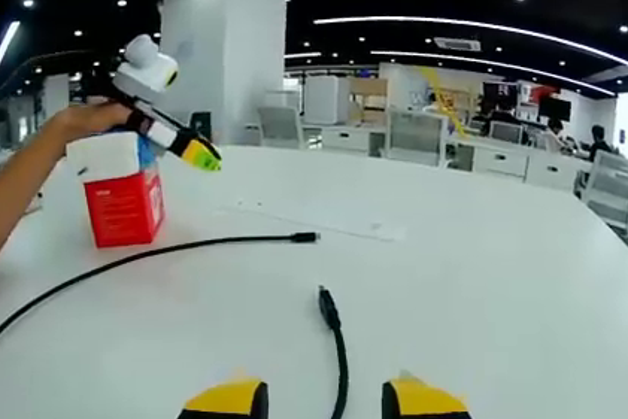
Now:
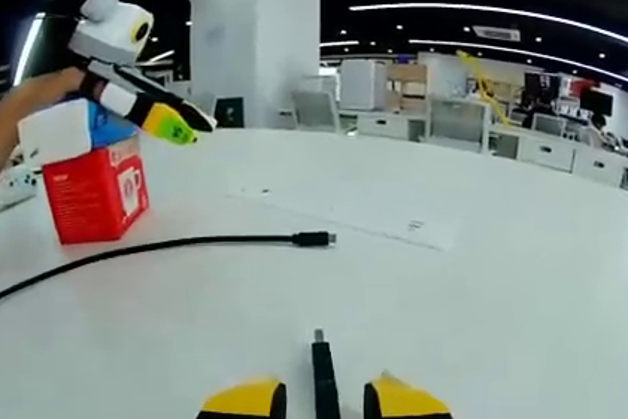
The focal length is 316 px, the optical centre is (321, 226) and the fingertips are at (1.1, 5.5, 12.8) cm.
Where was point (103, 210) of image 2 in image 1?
[140, 219]
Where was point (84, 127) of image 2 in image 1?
[133, 154]
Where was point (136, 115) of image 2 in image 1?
[176, 148]
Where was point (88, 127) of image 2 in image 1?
[136, 154]
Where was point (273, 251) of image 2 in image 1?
[277, 246]
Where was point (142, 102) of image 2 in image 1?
[180, 138]
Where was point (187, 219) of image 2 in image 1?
[199, 226]
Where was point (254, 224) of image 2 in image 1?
[257, 228]
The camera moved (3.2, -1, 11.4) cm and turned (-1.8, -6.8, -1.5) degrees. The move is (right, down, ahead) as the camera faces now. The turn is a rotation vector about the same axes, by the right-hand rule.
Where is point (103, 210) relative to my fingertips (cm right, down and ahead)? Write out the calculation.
Match in image 1: (140, 219)
Lens distortion: too large to triangulate
Estimated depth ≈ 25.5 cm
Right of the camera ≈ -21.3 cm
Down from the camera ≈ -1.6 cm
Offset = (right, down, depth) - fingertips = (-21.3, -1.6, 25.5) - (1.1, 5.5, 12.8) = (-22.4, -7.1, 12.7) cm
If I closed now, would that point be between the fingertips? no
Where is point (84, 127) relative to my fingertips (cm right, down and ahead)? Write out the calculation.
Match in image 1: (133, 154)
Lens distortion: too large to triangulate
Estimated depth ≈ 20.5 cm
Right of the camera ≈ -20.4 cm
Down from the camera ≈ -8.6 cm
Offset = (right, down, depth) - fingertips = (-20.4, -8.6, 20.5) - (1.1, 5.5, 12.8) = (-21.5, -14.1, 7.7) cm
If I closed now, would that point be between the fingertips? no
